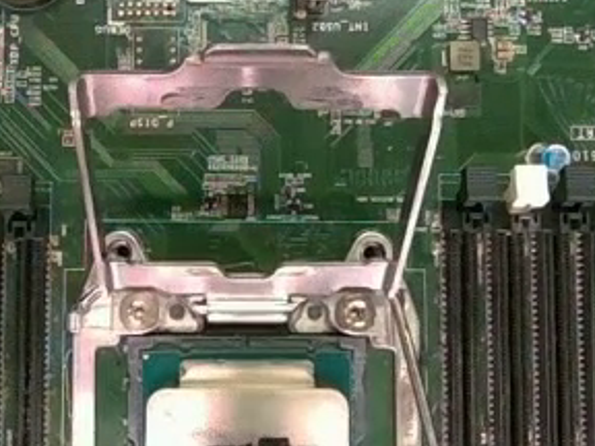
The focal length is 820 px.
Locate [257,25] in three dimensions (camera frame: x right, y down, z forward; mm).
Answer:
(-9, -45, 183)

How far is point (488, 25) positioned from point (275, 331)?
0.275 feet

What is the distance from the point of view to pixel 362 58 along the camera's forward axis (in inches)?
7.12

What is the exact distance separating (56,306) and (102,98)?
0.214 feet

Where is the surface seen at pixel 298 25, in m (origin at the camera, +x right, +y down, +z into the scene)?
(0.000, -0.045, 0.185)

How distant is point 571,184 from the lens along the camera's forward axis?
172 millimetres

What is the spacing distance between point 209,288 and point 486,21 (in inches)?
3.40

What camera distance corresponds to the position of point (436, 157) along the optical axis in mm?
188

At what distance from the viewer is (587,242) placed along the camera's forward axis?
185mm

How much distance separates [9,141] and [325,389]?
8.8 centimetres

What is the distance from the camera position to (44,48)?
178 mm

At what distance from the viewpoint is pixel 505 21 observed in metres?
0.190

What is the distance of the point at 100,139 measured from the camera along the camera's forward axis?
180 millimetres

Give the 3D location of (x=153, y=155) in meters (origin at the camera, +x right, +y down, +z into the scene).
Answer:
(-0.032, -0.015, 0.181)

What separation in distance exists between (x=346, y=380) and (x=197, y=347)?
0.032m

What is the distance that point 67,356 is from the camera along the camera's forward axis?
17.8 centimetres

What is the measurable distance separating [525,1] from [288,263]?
0.081m

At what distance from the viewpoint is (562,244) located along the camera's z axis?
186 millimetres
